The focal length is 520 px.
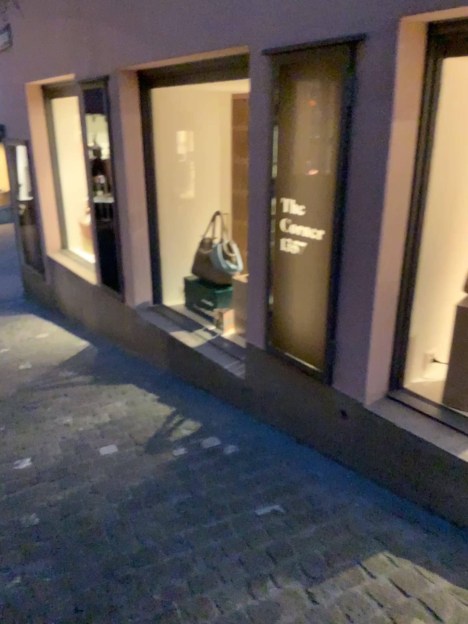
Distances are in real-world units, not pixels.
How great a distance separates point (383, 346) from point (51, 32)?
11.8ft

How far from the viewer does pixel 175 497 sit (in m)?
2.23

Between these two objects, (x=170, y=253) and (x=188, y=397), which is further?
(x=170, y=253)

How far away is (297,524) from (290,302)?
0.98 m

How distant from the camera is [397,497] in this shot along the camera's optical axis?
2146 millimetres

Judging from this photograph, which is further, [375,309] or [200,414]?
[200,414]

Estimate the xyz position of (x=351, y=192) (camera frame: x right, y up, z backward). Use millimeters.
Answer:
(458, 437, -2027)

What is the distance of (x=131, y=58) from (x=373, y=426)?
2651mm

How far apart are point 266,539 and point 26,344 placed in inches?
138

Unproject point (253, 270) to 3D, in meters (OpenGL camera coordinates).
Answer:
(0.11, 0.18, -2.68)

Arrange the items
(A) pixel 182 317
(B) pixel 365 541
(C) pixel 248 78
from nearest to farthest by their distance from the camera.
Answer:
1. (B) pixel 365 541
2. (C) pixel 248 78
3. (A) pixel 182 317

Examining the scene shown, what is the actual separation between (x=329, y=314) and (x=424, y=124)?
852 mm

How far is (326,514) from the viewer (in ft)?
6.74

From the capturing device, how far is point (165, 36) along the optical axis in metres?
2.91

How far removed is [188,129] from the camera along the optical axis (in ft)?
13.2

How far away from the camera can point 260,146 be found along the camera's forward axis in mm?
2426

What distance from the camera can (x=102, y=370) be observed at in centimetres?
391

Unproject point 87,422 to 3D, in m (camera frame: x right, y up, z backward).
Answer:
(-0.85, -0.68, -3.05)

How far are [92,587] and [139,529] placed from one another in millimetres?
310

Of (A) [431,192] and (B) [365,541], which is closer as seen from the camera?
(B) [365,541]

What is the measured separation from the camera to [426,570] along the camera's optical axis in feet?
5.67

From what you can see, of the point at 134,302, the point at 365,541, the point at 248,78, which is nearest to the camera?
the point at 365,541

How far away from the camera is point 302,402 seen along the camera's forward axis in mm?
2574
